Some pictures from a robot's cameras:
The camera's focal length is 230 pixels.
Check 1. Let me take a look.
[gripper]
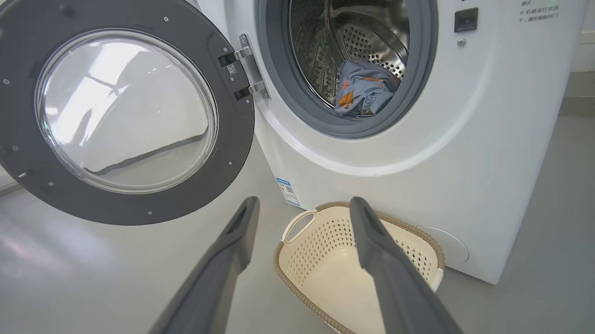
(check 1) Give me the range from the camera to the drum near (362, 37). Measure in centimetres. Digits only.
56.2
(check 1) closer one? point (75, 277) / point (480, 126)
point (480, 126)
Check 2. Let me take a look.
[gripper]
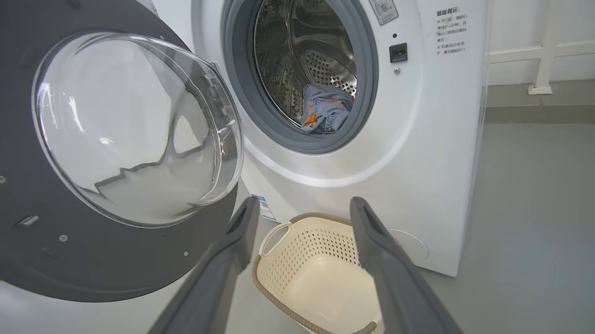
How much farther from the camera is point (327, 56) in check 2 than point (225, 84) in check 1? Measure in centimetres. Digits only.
15.3
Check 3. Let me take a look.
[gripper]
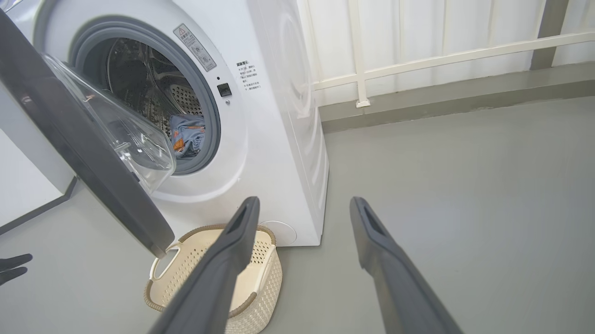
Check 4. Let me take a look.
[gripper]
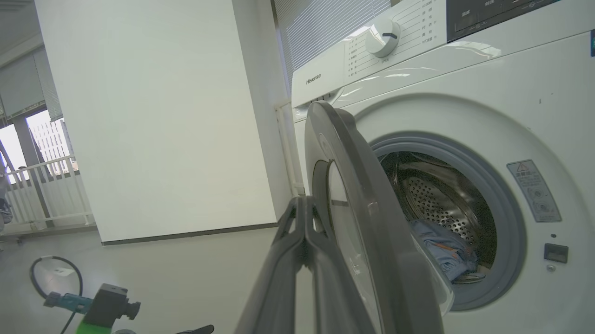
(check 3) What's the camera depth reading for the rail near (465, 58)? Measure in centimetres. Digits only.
94.5
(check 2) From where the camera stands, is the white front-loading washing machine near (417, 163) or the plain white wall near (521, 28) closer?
white front-loading washing machine
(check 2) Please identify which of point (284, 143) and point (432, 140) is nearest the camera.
point (432, 140)
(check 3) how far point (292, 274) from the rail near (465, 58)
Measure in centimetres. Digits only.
110.8
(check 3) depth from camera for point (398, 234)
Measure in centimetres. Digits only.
55.8
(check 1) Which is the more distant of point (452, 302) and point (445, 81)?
point (452, 302)
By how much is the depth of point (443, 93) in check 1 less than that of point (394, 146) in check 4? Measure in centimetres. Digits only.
7.6
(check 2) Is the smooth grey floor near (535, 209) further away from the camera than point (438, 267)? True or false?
true
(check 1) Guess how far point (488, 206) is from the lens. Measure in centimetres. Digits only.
30.4
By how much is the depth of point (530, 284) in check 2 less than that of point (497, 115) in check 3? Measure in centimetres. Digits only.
48.4
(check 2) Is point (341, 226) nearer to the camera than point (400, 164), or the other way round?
point (400, 164)
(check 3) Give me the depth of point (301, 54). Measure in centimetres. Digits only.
58.2
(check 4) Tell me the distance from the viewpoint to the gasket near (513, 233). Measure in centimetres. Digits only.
27.5
